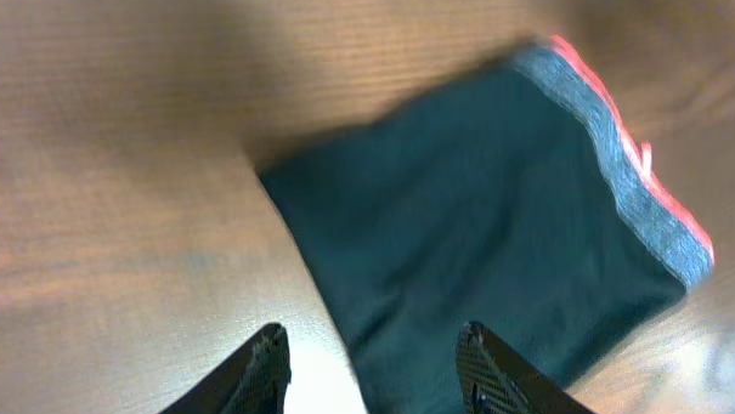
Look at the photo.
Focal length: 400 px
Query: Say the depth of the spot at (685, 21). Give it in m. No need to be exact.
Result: 0.36
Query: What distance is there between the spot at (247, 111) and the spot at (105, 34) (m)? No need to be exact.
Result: 0.08
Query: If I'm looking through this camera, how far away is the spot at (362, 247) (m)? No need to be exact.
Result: 0.24
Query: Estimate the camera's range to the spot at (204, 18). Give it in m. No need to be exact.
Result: 0.23
